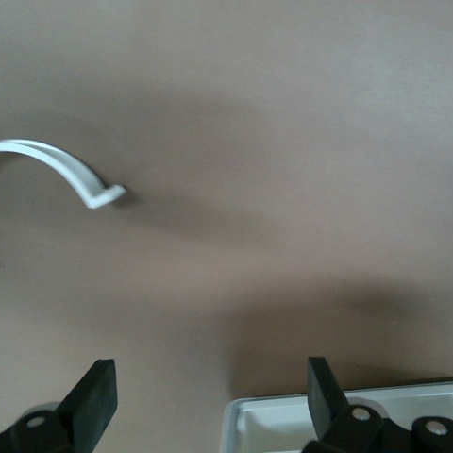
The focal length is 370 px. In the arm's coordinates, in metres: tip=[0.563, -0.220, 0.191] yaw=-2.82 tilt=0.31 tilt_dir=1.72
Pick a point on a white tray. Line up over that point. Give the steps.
White tray: at (436, 401)
Going straight down, the gripper lands at: (234, 217)
Offset right in the image ≈ 0.210 m
Offset up in the image ≈ -0.199 m
Image right, in the arm's axes = (cos(yaw), sin(yaw)) = (cos(-2.82), sin(-2.82)) = (-0.949, -0.316)
Image up, in the arm's axes = (-sin(yaw), cos(yaw)) = (0.316, -0.949)
Move = offset right × image right + offset up × image up = 0.210 × (-0.949, -0.316) + (-0.199) × (0.316, -0.949) = (-0.262, 0.122) m
Target = tip + move = (0.563, -0.220) + (-0.262, 0.122) = (0.301, -0.098) m
Length of the move = √((-0.262)² + 0.122²) = 0.289 m
Lined up before moving (within 0.02 m)? 0.289 ≥ 0.02, so no
